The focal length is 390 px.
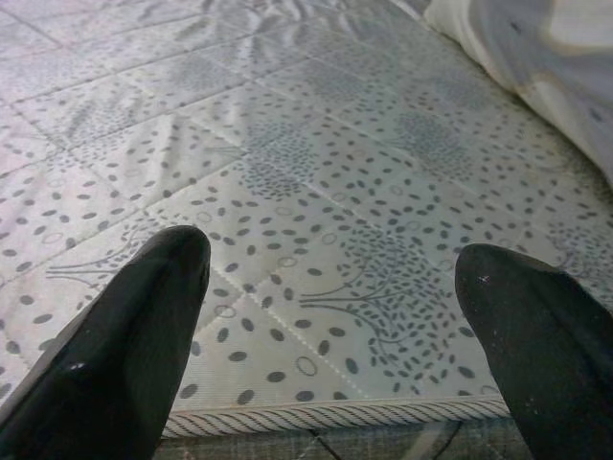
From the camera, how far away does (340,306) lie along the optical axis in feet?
0.727

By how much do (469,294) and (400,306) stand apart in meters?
0.135

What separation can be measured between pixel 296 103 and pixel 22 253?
10.30 inches

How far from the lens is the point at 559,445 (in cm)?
6.6

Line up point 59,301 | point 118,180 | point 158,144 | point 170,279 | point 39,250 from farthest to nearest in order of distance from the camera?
point 158,144 > point 118,180 > point 39,250 > point 59,301 > point 170,279

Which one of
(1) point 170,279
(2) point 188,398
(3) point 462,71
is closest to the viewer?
(1) point 170,279

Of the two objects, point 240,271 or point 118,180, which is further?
point 118,180

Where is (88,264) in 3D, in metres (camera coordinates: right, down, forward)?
(-0.132, 0.020, 0.229)

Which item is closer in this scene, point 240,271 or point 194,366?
point 194,366

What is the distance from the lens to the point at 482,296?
8.9 cm

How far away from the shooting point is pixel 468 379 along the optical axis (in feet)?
0.651

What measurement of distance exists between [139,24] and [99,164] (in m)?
0.307

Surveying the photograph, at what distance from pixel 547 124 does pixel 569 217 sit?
0.160 meters

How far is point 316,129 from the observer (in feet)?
1.153

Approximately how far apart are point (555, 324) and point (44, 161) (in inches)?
13.34

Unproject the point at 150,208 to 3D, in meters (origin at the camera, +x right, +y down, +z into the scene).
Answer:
(-0.109, -0.015, 0.264)

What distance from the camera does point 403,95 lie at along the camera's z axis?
42.2 centimetres

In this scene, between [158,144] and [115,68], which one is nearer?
[158,144]

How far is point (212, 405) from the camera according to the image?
0.178 m

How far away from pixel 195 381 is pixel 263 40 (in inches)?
17.36

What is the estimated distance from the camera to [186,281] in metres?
0.084

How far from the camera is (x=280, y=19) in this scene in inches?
21.85

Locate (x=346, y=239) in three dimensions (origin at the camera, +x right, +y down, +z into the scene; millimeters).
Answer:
(24, 6, 258)
